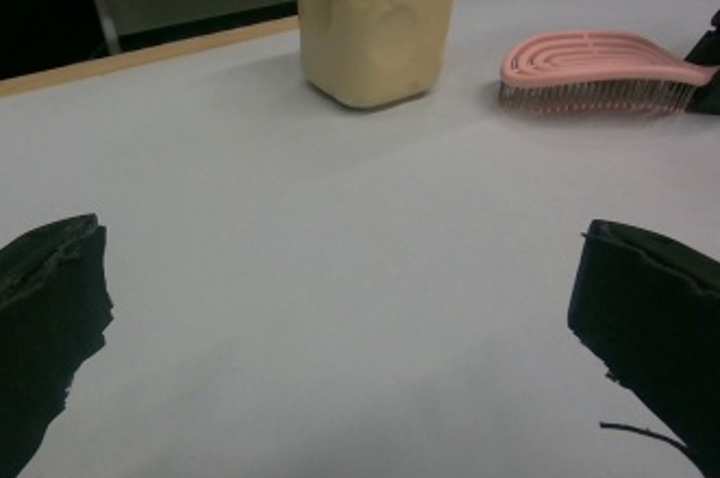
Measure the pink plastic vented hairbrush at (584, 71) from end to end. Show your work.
True size ~ 12.8 cm
Opposite edges: (501, 71), (716, 71)
Apparent size = 716 - 501 = 215 px
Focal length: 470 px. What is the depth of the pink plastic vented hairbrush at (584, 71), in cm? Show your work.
Distance = focal length * true size / apparent size = 470 * 12.8 / 215 = 28.0 cm
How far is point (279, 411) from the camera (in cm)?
16.1
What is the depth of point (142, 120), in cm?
33.0
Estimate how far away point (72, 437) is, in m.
0.158
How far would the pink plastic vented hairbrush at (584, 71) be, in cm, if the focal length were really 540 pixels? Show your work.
Distance = focal length * true size / apparent size = 540 * 12.8 / 215 = 32.1 cm
